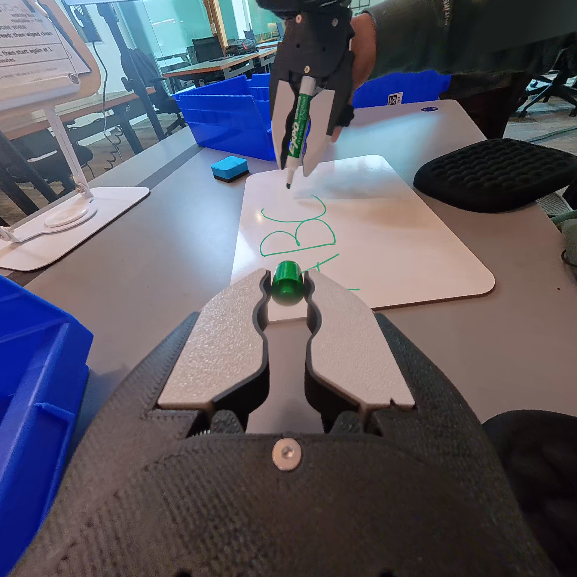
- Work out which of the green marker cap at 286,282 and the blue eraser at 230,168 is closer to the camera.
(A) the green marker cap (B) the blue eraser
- A
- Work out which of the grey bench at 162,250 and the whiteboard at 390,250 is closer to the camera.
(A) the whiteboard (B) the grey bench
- A
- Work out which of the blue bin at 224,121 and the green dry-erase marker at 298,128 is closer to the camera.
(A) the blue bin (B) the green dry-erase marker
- B
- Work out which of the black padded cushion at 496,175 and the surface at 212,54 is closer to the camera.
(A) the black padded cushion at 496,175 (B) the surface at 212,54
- A
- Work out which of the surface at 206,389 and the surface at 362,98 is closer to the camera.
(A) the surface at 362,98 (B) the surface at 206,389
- B
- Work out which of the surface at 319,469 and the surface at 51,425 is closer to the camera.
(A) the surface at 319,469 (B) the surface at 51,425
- A
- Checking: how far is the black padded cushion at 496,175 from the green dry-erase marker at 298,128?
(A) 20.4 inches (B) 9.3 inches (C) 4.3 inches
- B
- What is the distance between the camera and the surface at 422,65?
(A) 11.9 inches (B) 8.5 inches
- A
